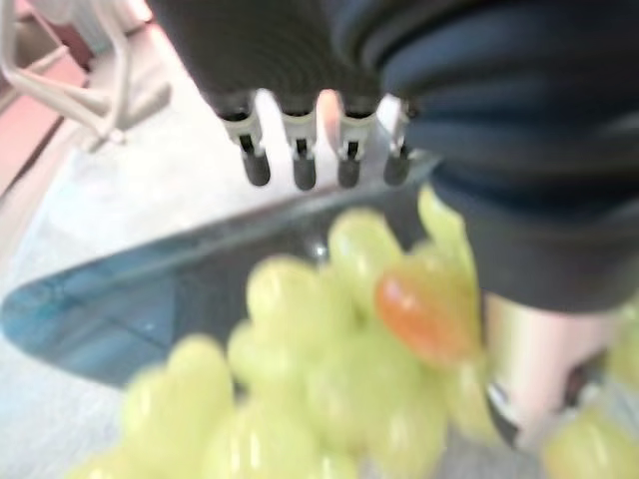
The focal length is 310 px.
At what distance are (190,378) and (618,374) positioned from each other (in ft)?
0.437

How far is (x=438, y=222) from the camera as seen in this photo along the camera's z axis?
0.349 ft

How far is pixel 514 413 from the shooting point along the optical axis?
4.01 inches

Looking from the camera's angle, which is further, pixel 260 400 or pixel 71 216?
pixel 71 216

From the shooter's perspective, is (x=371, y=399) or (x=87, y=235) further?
(x=87, y=235)

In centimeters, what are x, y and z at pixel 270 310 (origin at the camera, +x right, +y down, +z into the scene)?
(-1.8, 1.8, 10.0)

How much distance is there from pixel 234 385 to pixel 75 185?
1.459 m

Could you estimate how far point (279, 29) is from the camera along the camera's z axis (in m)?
0.063

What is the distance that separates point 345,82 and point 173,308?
204 millimetres

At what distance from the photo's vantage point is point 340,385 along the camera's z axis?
0.284 feet

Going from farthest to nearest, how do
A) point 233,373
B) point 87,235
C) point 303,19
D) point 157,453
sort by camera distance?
point 87,235
point 233,373
point 157,453
point 303,19

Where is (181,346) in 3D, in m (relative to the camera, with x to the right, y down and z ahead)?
(-0.058, 0.037, 0.124)

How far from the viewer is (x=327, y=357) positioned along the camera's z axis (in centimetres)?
9.2

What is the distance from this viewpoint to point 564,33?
0.134 ft

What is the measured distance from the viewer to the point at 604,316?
0.069 m

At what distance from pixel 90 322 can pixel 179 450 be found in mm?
182

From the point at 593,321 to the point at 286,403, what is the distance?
0.263 feet

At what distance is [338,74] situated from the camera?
0.246 ft

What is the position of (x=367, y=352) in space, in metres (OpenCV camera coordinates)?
(0.012, 0.029, 0.093)

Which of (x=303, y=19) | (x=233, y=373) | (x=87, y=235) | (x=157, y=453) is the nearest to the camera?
(x=303, y=19)

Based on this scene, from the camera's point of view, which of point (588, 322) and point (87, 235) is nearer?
point (588, 322)

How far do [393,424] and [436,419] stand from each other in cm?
1.5

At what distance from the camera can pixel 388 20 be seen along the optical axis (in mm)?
52
